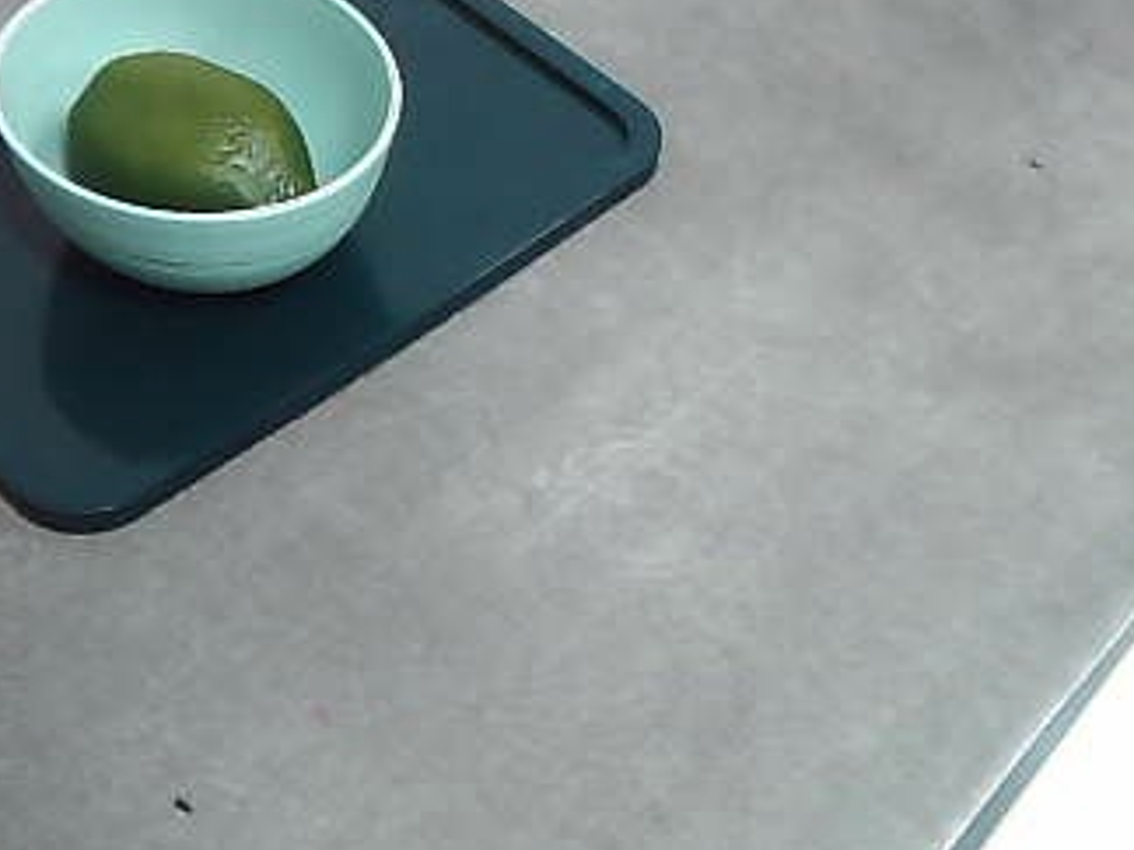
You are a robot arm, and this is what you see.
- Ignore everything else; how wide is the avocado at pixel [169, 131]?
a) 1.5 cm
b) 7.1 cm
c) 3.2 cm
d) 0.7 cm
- b
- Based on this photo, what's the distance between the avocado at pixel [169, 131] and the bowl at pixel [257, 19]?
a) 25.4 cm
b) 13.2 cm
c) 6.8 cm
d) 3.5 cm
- c
